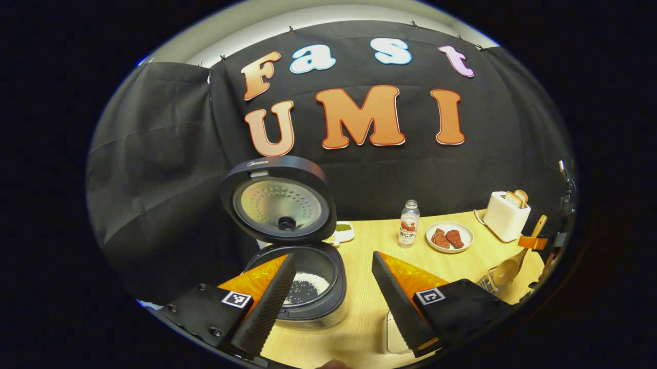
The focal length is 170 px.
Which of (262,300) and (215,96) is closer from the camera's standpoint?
(262,300)

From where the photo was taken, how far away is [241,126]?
0.82 metres

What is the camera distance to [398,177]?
0.69m

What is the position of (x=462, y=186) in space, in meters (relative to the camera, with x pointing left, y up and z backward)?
(-0.654, 0.006, -0.603)

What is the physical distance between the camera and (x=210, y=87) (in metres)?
0.70

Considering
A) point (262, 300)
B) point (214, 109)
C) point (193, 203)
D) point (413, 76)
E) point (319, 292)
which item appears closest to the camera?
point (262, 300)

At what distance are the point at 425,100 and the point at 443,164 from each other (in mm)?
333

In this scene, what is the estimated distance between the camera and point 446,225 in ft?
1.82

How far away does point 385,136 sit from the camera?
0.62 meters

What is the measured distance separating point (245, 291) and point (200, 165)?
0.93 m

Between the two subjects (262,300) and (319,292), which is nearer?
(262,300)

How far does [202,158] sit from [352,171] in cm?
82.4

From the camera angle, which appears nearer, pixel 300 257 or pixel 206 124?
pixel 300 257

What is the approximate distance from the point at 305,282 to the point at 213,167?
860mm

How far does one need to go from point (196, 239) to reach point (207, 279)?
0.30 metres

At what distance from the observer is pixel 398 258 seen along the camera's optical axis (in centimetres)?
46.6

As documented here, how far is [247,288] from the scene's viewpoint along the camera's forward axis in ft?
0.25

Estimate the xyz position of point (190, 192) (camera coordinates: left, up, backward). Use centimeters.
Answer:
(69.1, -2.9, -60.9)

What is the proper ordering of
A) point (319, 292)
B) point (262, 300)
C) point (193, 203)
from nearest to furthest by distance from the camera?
point (262, 300) → point (319, 292) → point (193, 203)

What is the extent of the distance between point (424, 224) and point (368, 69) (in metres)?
0.83

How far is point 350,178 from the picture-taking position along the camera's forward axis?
29.18 inches

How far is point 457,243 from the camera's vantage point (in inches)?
16.71

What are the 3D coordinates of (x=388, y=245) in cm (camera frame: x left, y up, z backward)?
(-22.7, -24.7, -55.7)
